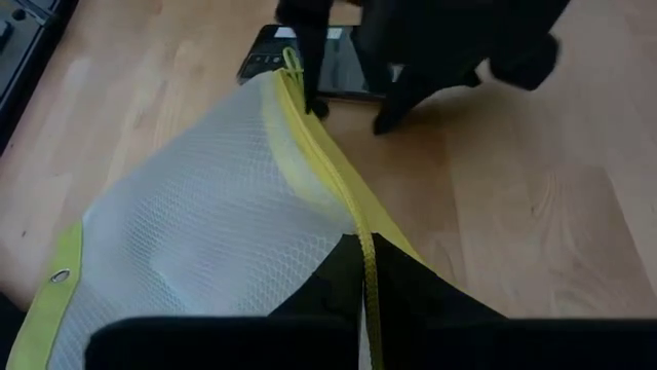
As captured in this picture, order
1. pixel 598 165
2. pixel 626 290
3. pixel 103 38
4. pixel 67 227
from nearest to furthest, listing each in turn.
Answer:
pixel 626 290 → pixel 598 165 → pixel 67 227 → pixel 103 38

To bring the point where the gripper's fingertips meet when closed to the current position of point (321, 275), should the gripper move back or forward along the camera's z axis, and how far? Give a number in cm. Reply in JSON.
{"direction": "back", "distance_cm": 3.6}

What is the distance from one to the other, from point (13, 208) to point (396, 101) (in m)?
0.389

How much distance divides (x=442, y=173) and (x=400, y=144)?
0.122ft

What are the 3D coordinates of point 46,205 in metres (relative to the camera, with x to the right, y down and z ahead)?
(-0.277, 0.016, 0.320)

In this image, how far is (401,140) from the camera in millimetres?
242

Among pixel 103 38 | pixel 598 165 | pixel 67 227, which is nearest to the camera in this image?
pixel 598 165

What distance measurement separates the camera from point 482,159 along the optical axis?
0.219m

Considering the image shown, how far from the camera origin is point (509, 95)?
0.763 ft

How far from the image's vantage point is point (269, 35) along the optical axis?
31.9cm

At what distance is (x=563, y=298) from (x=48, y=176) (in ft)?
1.480

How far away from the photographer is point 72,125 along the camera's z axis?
1.193ft

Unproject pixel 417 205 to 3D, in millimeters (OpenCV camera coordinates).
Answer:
(57, 11, 218)

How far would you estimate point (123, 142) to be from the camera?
1.076 ft

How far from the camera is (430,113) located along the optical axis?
0.244m

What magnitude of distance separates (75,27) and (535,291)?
615 millimetres

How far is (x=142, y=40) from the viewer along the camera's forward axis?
1.303ft

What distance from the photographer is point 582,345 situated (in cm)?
3.5

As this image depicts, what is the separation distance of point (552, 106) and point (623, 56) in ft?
0.192

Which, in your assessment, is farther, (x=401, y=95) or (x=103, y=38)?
(x=103, y=38)

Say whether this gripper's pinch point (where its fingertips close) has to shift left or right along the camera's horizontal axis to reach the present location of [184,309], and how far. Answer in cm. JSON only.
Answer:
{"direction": "left", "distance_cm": 10.0}

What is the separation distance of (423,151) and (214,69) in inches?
9.08

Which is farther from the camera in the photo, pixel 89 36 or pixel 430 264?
pixel 89 36

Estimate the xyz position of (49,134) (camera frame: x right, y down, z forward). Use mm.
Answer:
(-315, -61, 369)

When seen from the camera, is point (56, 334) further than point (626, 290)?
Yes

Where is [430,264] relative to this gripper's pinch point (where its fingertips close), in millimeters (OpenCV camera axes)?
(50, 27, 91)

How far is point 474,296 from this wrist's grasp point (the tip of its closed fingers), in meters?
0.113
